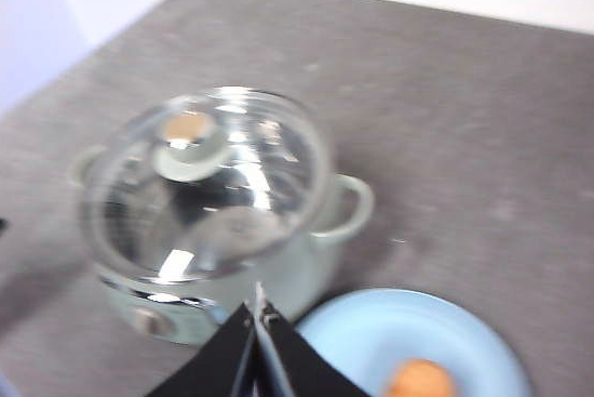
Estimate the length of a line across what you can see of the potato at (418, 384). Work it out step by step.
Actual span ~ 5.1 cm
Edge pixels: (388, 384), (456, 386)
Apparent span = sqrt((456 - 388)**2 + (386 - 384)**2) = 68 px
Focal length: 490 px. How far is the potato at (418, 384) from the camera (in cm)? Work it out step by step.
Distance = focal length * actual span / apparent span = 490 * 5.1 / 68 = 36.8 cm
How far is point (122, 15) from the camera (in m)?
1.370
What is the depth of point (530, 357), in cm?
42.1
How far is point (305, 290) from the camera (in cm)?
44.4
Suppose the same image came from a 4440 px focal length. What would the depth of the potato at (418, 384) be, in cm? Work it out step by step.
Distance = focal length * actual span / apparent span = 4440 * 5.1 / 68 = 333.0 cm
